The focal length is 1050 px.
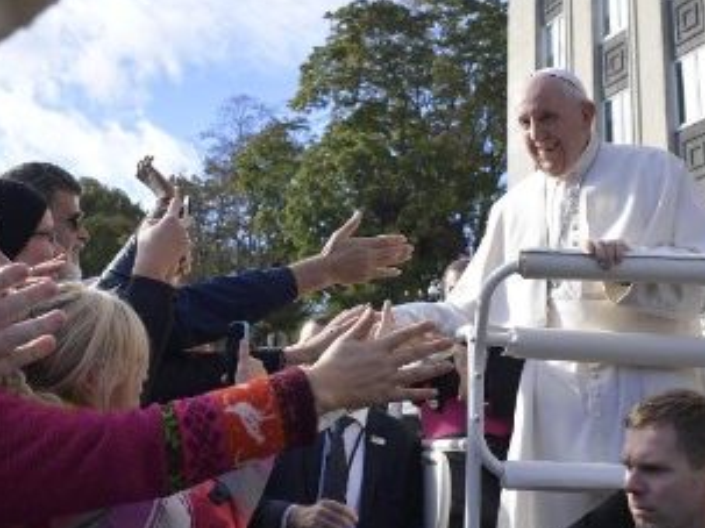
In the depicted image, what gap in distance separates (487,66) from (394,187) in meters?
4.97

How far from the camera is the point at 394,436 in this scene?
4542 millimetres

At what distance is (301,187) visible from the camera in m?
25.4

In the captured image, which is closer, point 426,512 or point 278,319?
point 426,512

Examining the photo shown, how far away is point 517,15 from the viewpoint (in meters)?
26.7

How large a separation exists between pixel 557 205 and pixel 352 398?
7.21 feet

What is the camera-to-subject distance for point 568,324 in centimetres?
354

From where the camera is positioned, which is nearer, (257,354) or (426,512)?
(257,354)

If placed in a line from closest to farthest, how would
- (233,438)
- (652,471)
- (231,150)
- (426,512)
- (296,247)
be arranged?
1. (233,438)
2. (652,471)
3. (426,512)
4. (296,247)
5. (231,150)

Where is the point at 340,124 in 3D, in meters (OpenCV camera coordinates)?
(-0.30, -3.60, 26.79)

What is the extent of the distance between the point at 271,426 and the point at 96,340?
0.68m

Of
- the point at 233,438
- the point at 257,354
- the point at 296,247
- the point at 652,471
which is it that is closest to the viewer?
the point at 233,438

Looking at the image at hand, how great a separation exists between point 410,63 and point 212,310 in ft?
81.8

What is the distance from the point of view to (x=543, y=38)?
85.0ft

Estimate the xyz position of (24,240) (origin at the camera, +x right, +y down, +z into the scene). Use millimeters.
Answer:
(-909, -66, 2900)

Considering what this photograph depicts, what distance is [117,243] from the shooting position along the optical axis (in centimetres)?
3267

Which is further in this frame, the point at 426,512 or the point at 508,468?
the point at 426,512

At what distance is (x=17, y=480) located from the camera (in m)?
1.70

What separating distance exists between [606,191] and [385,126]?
23297 millimetres

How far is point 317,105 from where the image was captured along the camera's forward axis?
91.6ft

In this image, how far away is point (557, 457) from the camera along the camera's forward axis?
3357 mm

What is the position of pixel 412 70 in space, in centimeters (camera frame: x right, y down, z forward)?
(161, -516, 2773)

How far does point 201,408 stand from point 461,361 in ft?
7.93
